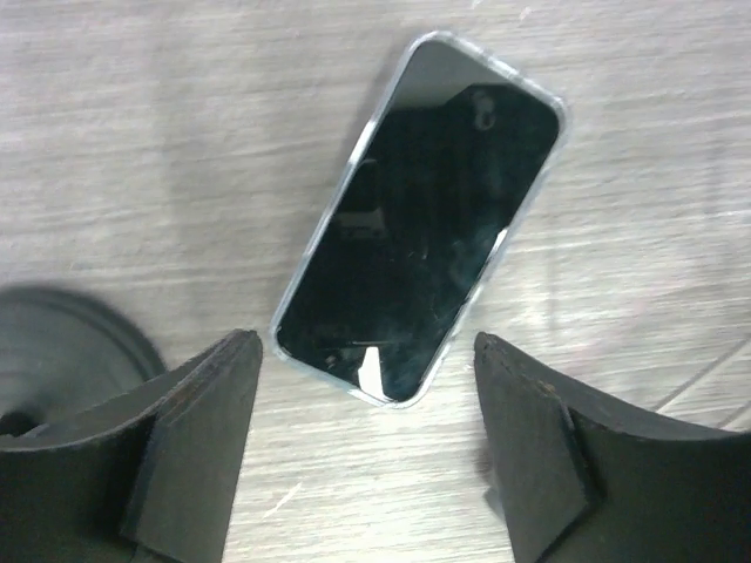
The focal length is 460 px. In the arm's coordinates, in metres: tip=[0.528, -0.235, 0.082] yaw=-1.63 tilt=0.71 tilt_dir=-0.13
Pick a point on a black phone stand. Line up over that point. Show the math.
Black phone stand: pixel (65, 352)
Going straight down, the gripper lands at: (360, 307)
Gap right in the picture ~ -0.123 m
Gap up in the picture ~ -0.016 m
Picture right, in the arm's axes = (cos(yaw), sin(yaw)) = (cos(-1.63), sin(-1.63)) = (-0.059, -0.998)
Picture up, in the arm's axes = (-sin(yaw), cos(yaw)) = (0.998, -0.059)
Move = gap right * picture right + gap up * picture up = -0.123 * (-0.059, -0.998) + (-0.016) * (0.998, -0.059) = (-0.009, 0.124) m
New position = tip + move = (0.528, -0.235) + (-0.009, 0.124) = (0.519, -0.111) m
Length of the move = sqrt((-0.009)**2 + 0.124**2) = 0.124 m
Lined up already (within 0.02 m)? 0.124 >= 0.02, so no
